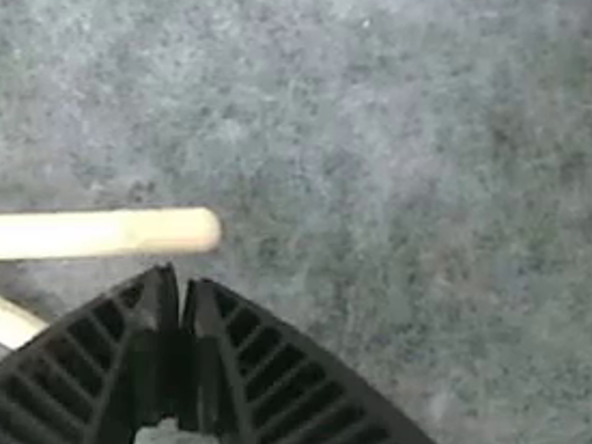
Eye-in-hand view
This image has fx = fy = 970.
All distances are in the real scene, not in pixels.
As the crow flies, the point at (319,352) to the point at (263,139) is 3.7 centimeters.
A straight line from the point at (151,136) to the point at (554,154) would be 5.7 centimeters long.
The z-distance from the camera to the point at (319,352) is 11.2 centimeters.
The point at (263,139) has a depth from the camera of 13.7 centimeters.
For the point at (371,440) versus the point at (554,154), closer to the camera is the point at (371,440).
